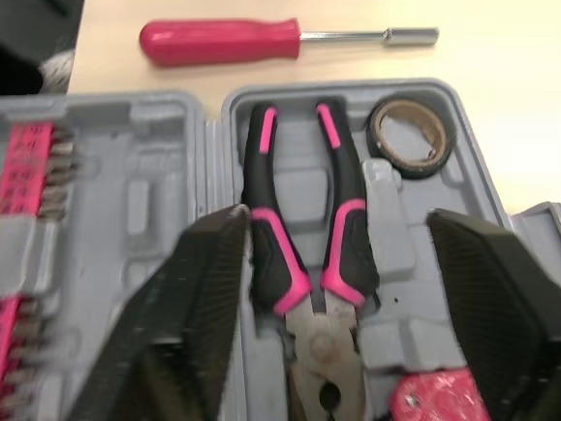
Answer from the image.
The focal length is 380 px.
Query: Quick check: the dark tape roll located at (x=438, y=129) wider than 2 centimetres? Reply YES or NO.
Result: YES
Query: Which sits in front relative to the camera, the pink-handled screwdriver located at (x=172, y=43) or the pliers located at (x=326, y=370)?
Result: pliers
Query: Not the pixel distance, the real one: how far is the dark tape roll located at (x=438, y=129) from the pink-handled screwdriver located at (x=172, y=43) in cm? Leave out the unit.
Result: 15
